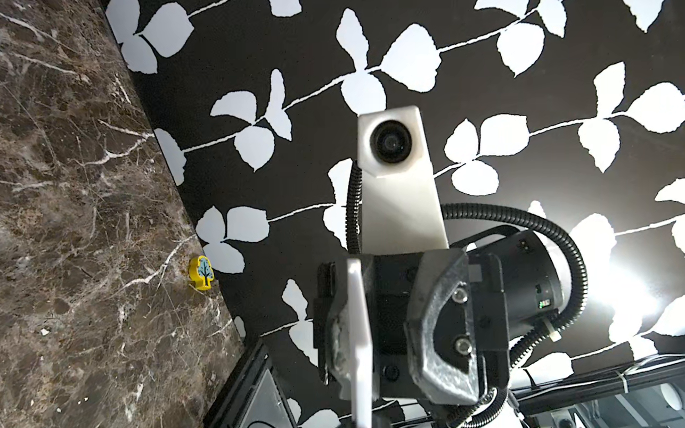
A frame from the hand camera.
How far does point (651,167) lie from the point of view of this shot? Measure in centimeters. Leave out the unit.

62.2

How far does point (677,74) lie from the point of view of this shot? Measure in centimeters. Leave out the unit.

59.3

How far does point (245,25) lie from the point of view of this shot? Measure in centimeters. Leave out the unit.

66.5

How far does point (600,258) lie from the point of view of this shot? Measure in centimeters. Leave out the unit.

66.1

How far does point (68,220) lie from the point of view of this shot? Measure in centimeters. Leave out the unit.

42.9

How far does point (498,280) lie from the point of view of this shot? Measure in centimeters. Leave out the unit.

18.9

